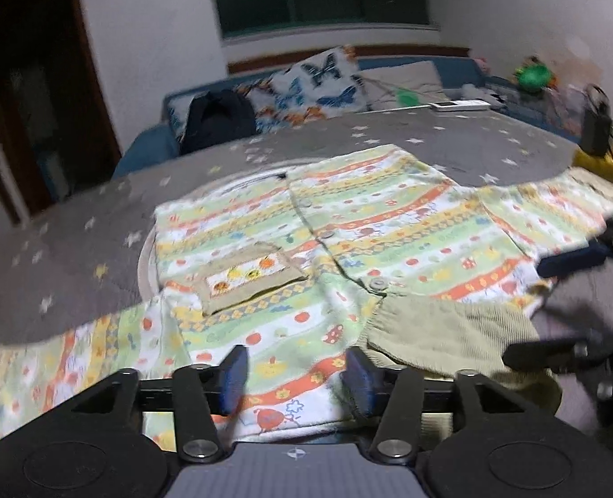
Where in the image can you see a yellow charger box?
[605, 166]

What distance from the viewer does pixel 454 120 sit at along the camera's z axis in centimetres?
59.5

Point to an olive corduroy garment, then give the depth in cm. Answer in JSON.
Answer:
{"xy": [444, 333], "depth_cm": 18.2}

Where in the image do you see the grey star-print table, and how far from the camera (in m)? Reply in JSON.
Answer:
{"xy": [73, 248], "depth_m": 0.361}

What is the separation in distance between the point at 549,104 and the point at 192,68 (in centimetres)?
219.5

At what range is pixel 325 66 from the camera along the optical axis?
1.750m

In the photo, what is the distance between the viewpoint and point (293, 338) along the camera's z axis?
0.198 metres

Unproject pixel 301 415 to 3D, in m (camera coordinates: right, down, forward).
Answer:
(-0.002, 0.084, 0.152)

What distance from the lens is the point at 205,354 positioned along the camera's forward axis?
193 millimetres

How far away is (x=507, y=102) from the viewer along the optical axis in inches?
74.14

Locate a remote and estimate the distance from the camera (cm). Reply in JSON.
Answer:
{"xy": [459, 105], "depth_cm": 65.6}

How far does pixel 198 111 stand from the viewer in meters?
1.321

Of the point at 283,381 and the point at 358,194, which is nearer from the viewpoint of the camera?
the point at 283,381

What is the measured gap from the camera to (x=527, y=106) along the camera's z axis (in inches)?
68.01

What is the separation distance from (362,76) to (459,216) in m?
1.864

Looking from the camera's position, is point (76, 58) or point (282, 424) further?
point (76, 58)

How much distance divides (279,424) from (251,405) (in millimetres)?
19

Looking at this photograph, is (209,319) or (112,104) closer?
(209,319)

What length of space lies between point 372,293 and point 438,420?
10.0cm

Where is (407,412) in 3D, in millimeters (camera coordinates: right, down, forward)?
(25, 40, 72)

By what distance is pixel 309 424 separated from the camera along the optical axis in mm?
148
